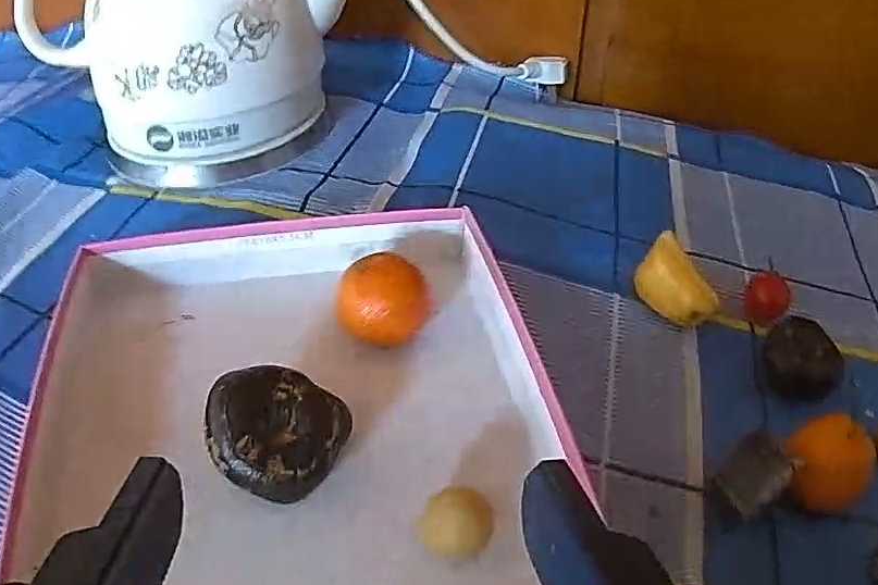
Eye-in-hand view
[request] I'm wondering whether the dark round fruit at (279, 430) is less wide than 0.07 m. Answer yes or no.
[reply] yes
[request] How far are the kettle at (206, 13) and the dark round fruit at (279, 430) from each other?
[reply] approx. 0.231 m
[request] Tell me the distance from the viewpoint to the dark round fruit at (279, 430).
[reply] approx. 0.221 m
